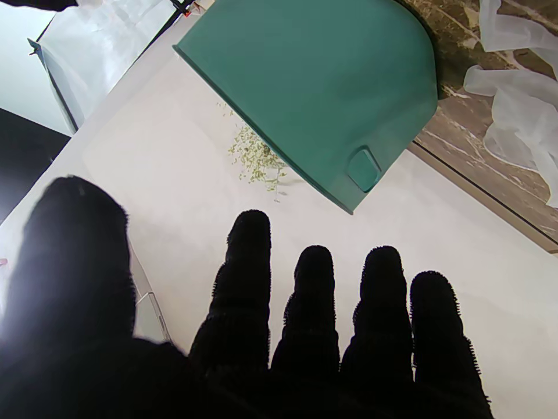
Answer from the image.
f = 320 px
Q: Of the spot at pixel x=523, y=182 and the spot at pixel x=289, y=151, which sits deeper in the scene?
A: the spot at pixel x=523, y=182
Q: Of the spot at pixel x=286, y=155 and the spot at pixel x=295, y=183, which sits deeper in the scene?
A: the spot at pixel x=295, y=183
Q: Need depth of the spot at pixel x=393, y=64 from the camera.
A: approximately 0.239 metres
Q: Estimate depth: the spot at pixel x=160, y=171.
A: approximately 0.873 metres
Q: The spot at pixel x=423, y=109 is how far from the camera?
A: approximately 0.291 metres
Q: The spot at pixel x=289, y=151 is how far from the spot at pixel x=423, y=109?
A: approximately 0.145 metres
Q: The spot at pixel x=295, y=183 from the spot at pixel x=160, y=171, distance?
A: approximately 0.412 metres
